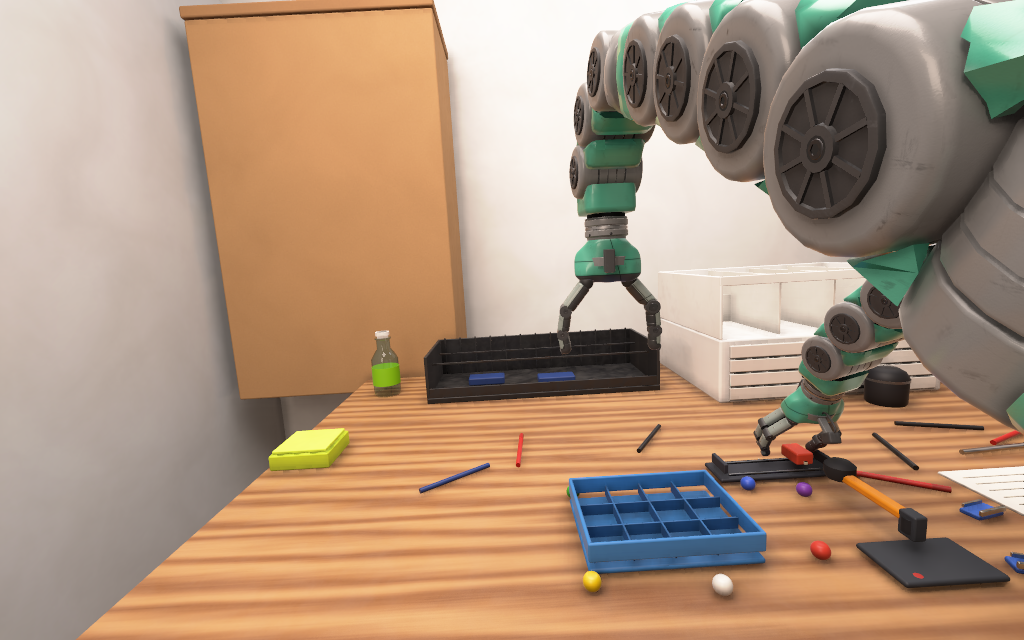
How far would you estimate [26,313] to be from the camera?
1014 millimetres

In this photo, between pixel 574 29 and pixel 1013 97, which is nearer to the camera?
pixel 1013 97

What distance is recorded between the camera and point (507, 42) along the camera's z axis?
1904 millimetres

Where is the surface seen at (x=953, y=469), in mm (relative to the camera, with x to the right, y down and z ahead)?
(811, 275, 804)

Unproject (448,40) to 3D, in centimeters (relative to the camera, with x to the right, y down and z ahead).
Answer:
(-27.5, -121.2, 189.9)

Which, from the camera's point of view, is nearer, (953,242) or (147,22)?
(953,242)

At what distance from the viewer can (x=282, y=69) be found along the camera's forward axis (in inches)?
59.94

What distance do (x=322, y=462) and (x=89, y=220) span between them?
95.9cm

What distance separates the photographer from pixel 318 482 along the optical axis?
0.893 metres

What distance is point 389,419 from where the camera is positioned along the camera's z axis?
1.235 metres

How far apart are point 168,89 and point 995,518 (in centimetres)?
234.7

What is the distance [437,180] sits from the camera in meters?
1.583

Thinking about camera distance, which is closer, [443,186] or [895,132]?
[895,132]

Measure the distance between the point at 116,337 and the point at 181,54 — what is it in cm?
105.5

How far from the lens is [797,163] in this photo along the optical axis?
18.2cm

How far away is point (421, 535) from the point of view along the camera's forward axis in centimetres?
69.9

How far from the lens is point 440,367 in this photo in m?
1.578

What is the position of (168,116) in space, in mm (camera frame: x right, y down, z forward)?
(-1169, -692, 1490)

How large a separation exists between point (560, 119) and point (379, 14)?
0.822 m

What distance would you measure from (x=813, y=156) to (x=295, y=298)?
1.729 metres

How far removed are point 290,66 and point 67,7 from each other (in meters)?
0.548

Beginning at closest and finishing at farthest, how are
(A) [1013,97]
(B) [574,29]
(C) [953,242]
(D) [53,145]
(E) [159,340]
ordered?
(A) [1013,97]
(C) [953,242]
(D) [53,145]
(E) [159,340]
(B) [574,29]

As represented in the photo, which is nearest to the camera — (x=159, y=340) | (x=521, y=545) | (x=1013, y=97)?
(x=1013, y=97)
